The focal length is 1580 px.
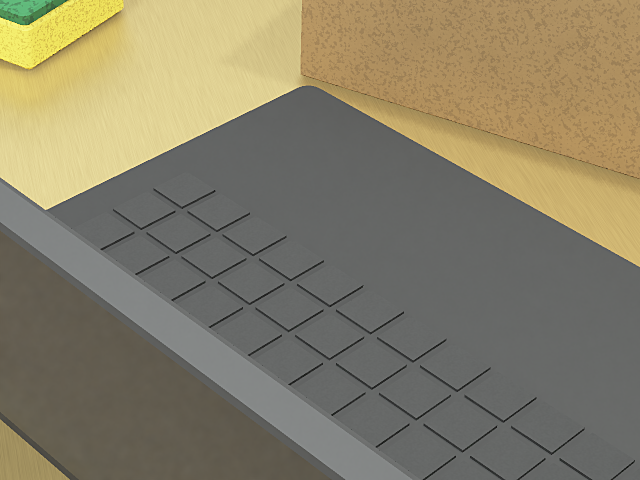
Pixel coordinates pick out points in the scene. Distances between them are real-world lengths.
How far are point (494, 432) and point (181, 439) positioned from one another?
20.1 cm

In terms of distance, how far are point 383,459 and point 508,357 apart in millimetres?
283

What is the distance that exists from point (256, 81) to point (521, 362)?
0.692 feet

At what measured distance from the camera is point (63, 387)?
1.185 ft

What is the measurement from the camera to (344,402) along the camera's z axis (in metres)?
0.492

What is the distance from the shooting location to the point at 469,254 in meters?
0.556

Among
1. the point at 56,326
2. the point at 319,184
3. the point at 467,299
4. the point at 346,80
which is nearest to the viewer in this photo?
the point at 56,326

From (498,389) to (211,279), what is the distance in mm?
108

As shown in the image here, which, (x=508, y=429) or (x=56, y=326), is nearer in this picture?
(x=56, y=326)

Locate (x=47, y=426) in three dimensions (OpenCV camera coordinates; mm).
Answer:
(-75, 51, 433)

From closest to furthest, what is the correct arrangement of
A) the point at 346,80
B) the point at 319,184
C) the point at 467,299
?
the point at 467,299, the point at 319,184, the point at 346,80

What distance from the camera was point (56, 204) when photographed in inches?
23.35

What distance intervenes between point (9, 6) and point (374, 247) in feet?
0.671

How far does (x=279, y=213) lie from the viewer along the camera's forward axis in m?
0.572

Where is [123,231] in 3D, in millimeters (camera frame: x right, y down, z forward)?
(-69, -3, 559)

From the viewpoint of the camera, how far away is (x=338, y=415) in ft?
1.602

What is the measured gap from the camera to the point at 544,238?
0.564m

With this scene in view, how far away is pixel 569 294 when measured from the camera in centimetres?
53.9

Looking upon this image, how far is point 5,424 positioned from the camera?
0.498 m

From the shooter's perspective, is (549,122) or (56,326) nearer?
(56,326)

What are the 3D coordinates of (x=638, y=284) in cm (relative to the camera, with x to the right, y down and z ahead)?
(11.0, 1.5, 54.5)

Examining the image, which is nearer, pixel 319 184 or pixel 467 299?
pixel 467 299

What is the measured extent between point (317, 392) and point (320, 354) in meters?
0.019
